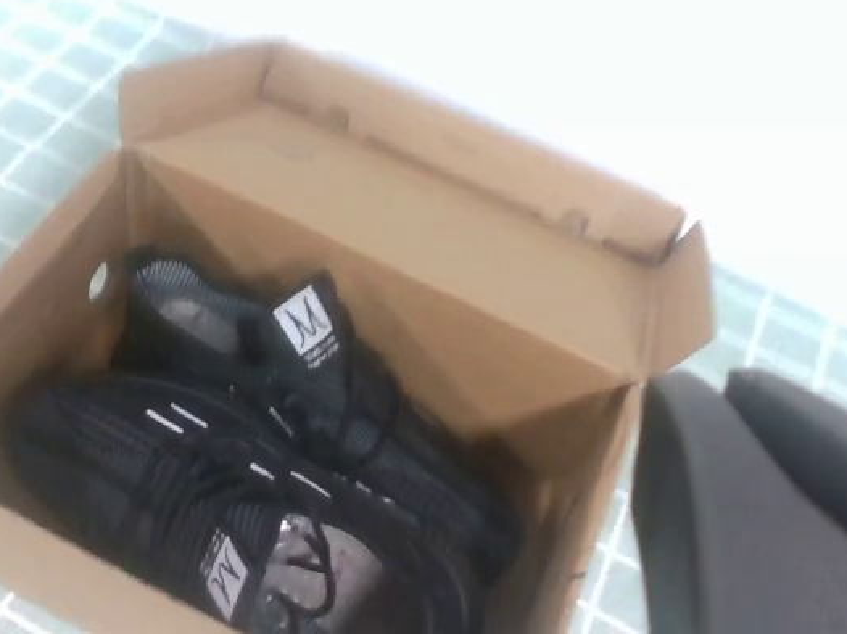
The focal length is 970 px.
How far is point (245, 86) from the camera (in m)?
0.710
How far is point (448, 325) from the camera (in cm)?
55.9
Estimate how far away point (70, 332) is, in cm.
59.4
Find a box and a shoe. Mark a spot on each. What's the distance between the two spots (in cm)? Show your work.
Box: at (522, 284), depth ≈ 58.4 cm
Shoe: at (289, 356), depth ≈ 53.6 cm
Gap across the image ≈ 14.2 cm
Depth gap = 58.4 − 53.6 = 4.8 cm
Total distance = √(gap across the image² + depth gap²) = √(14.2² + 4.8²) = 15.0 cm
